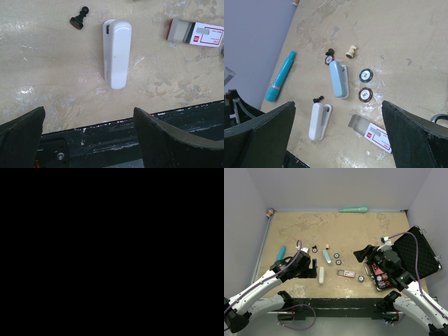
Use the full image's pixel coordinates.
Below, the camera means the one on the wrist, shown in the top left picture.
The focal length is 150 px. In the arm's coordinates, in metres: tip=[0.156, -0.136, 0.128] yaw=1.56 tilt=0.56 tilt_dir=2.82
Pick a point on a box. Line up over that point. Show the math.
Box: at (197, 33)
Spot straight below the gripper: (78, 78)
Error right in the image ≈ 0.209 m
Error up in the image ≈ 0.079 m
Image right, in the arm's axes = (cos(yaw), sin(yaw)) = (cos(1.56), sin(1.56)) = (0.011, 1.000)
Image up, in the arm's axes = (-sin(yaw), cos(yaw)) = (-1.000, 0.011)
Move = error right × image right + error up × image up = 0.209 × (0.011, 1.000) + 0.079 × (-1.000, 0.011) = (-0.077, 0.210) m
Goal = tip + move = (0.156, -0.136) + (-0.077, 0.210) = (0.079, 0.074) m
Length of the move = √((-0.077)² + 0.210²) = 0.224 m
Lined up before the move (within 0.02 m)? 0.224 ≥ 0.02, so no
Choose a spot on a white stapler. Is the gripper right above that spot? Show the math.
White stapler: at (117, 52)
Spot straight below the gripper: (78, 78)
Error right in the image ≈ 0.050 m
Error up in the image ≈ 0.050 m
Image right, in the arm's axes = (cos(yaw), sin(yaw)) = (cos(1.56), sin(1.56)) = (0.011, 1.000)
Image up, in the arm's axes = (-sin(yaw), cos(yaw)) = (-1.000, 0.011)
Move = error right × image right + error up × image up = 0.050 × (0.011, 1.000) + 0.050 × (-1.000, 0.011) = (-0.049, 0.051) m
Goal = tip + move = (0.156, -0.136) + (-0.049, 0.051) = (0.107, -0.085) m
Length of the move = √((-0.049)² + 0.051²) = 0.071 m
Lined up (within 0.02 m)? 0.071 ≥ 0.02, so no
